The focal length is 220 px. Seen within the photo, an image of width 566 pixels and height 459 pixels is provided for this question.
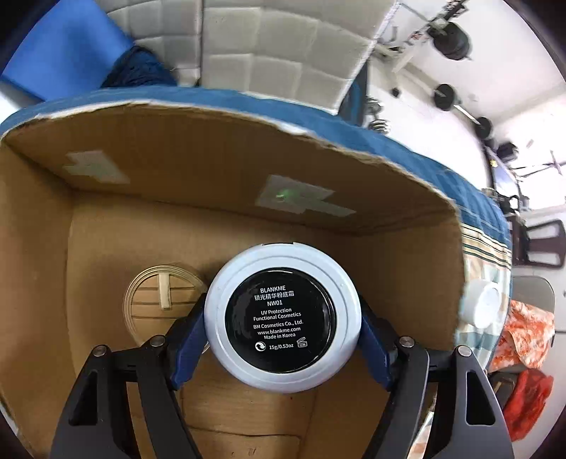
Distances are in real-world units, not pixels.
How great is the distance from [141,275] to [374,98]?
1.58 metres

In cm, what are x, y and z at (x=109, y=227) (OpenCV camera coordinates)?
(-13.4, -1.0, 13.4)

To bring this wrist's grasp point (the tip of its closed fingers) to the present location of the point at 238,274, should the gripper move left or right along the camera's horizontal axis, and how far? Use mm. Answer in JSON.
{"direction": "left", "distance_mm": 20}

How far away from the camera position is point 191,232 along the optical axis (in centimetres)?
14.9

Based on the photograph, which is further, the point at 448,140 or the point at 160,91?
the point at 448,140

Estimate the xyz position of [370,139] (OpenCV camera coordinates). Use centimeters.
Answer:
(8.9, -9.9, 18.7)

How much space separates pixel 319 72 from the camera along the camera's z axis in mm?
422

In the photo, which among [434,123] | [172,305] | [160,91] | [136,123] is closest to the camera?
[136,123]

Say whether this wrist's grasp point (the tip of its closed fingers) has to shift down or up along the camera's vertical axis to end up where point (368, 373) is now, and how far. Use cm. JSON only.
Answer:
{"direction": "down", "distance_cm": 4.9}

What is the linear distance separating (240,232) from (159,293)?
0.236 feet

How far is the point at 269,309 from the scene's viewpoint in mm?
92

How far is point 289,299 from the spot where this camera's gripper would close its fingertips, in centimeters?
3.8

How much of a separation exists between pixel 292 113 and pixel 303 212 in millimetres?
105

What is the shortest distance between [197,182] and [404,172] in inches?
3.77

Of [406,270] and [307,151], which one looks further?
[406,270]

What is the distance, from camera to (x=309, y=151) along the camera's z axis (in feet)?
0.22

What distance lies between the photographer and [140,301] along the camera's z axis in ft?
0.37

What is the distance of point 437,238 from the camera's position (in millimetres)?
86

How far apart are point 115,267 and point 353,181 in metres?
0.17

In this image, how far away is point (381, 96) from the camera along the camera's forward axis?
115.9 cm

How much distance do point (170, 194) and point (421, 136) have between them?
67.24 inches

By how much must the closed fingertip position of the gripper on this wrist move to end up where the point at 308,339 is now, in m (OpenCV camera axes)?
(0.011, 0.007, -0.040)

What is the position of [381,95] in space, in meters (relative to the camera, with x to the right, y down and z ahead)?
(0.704, -1.003, 1.162)

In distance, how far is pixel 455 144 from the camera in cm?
134.7

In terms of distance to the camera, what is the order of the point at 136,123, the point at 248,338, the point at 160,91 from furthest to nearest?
1. the point at 160,91
2. the point at 248,338
3. the point at 136,123

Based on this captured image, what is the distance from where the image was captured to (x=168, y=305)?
0.12 meters

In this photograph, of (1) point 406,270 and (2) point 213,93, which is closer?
(1) point 406,270
